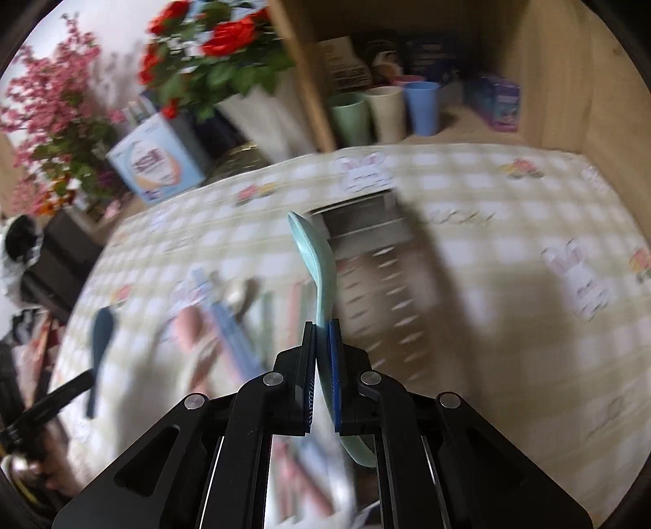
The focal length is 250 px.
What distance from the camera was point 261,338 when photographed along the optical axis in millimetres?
234

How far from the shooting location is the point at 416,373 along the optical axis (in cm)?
17.4

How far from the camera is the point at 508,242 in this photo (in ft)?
0.697

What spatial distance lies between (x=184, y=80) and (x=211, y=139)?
1.309 ft

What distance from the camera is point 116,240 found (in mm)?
542

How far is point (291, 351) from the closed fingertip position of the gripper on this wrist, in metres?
0.035

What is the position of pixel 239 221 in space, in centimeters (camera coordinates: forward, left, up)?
(36.4, 12.5, 7.3)

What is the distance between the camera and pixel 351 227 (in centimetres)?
27.7

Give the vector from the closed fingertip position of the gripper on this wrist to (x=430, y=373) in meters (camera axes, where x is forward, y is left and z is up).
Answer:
(0.041, -0.084, -0.043)

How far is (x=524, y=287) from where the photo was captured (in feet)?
0.592

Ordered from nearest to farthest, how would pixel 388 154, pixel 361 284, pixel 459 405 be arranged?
1. pixel 459 405
2. pixel 361 284
3. pixel 388 154

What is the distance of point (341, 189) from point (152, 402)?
0.372 meters

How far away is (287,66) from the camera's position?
26.0 centimetres

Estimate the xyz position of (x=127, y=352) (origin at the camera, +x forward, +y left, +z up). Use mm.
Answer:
(278, 287, -122)

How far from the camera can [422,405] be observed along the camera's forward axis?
6.9cm

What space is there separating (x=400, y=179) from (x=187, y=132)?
545 millimetres

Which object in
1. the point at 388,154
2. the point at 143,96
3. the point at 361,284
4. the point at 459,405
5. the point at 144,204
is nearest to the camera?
the point at 459,405

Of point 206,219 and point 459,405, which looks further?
point 206,219

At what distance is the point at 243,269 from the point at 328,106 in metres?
0.310

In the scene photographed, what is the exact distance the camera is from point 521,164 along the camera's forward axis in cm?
27.4

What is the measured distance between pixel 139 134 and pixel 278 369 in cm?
69.5

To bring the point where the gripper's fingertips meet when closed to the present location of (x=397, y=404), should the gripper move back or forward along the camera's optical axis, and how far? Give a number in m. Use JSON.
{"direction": "back", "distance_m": 0.064}

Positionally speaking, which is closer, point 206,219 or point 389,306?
point 389,306

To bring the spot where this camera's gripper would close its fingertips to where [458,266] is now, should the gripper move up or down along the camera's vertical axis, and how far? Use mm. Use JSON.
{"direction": "up", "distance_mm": 40}

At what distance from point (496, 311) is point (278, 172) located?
1.284ft

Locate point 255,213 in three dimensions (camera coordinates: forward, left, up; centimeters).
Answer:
(36.4, 9.8, 8.6)

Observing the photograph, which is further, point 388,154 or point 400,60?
point 400,60
